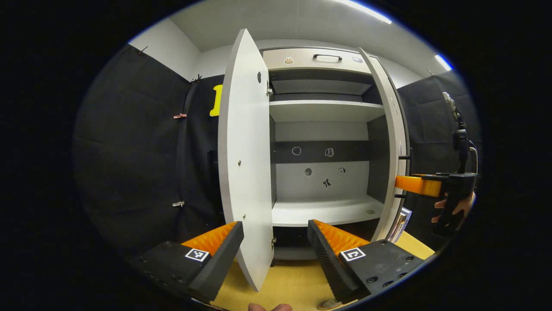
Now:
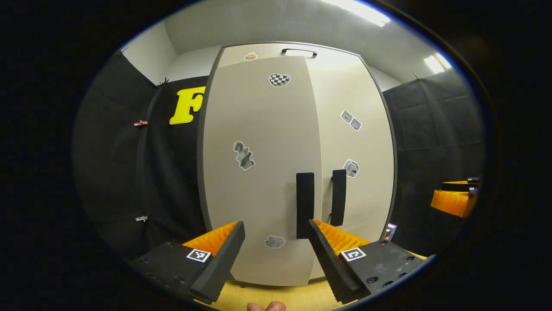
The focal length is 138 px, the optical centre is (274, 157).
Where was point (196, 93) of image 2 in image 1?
hidden
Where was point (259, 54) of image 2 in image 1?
[295, 59]
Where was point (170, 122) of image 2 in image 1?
[210, 114]
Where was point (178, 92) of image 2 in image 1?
[215, 87]
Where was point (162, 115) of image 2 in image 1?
[201, 108]
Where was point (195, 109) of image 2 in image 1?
hidden
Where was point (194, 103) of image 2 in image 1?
hidden
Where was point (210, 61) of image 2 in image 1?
hidden
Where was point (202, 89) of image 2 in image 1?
hidden
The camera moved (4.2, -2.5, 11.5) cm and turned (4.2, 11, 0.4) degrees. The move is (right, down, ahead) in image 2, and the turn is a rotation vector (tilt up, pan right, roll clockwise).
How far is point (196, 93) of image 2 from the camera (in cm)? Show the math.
In image 1: hidden, so can't triangulate
Estimated depth ≈ 74.7 cm
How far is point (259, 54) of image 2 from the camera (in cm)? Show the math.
In image 1: (295, 59)
Lens distortion: too large to triangulate
Estimated depth ≈ 31.3 cm
